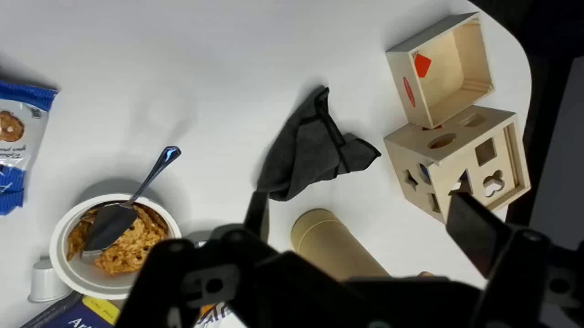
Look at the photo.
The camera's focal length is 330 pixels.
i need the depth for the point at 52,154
44.2 centimeters
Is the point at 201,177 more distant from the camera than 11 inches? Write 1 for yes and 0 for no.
1
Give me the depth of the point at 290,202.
56.7 centimeters
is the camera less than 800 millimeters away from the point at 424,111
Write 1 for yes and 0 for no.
1
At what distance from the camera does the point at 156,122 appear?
46.7 centimeters
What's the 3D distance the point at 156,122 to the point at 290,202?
24.4 centimeters
